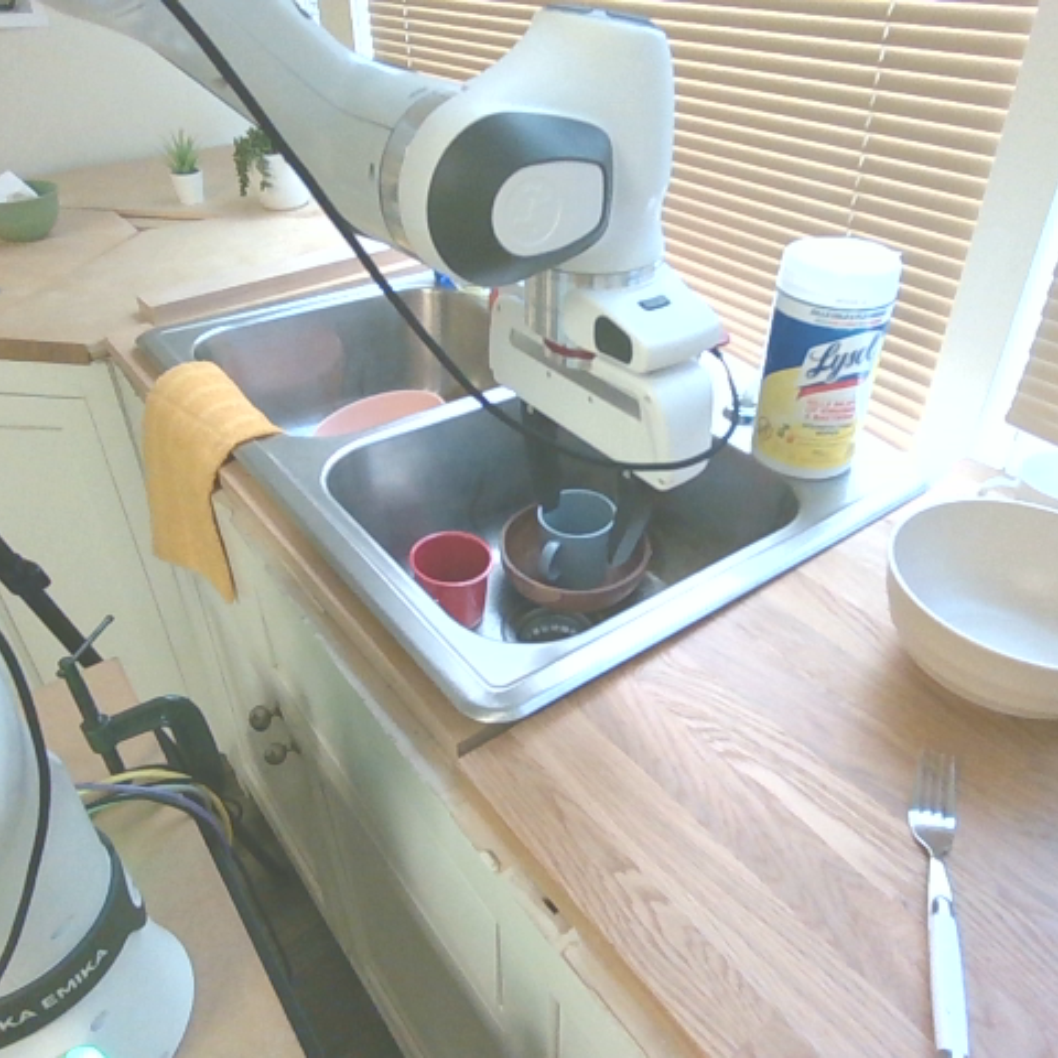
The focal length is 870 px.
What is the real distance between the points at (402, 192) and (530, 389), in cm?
21.2
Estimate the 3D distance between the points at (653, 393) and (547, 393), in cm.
12.1
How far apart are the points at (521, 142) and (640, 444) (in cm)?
19.9
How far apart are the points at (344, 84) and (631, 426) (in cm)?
25.1
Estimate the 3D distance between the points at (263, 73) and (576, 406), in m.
0.266
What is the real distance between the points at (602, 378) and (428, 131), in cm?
19.0
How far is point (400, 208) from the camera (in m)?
0.440
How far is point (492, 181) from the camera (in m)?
0.410
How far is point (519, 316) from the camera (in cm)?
60.3
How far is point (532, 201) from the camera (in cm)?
42.4
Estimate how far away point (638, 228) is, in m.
0.496
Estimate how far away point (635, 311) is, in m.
0.503
